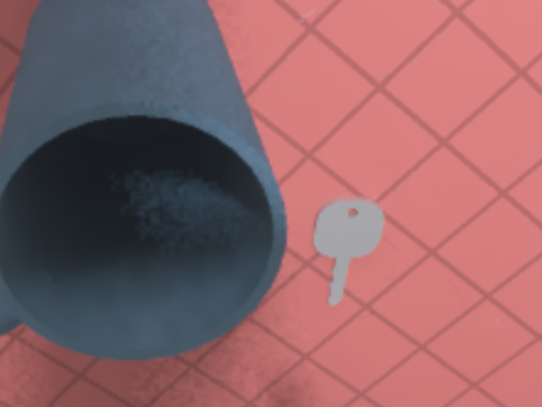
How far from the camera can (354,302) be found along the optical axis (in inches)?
13.51

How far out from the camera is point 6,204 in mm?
191

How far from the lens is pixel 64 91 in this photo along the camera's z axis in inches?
6.63

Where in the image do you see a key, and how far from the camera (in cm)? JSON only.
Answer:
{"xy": [347, 236], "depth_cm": 32.2}

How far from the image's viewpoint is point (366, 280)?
338mm

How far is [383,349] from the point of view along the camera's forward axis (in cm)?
35.8

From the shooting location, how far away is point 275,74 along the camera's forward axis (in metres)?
0.286

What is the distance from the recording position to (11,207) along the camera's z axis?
0.196 meters

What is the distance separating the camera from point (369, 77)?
0.293 m

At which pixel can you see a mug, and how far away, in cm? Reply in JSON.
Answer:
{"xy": [126, 190], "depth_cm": 25.5}
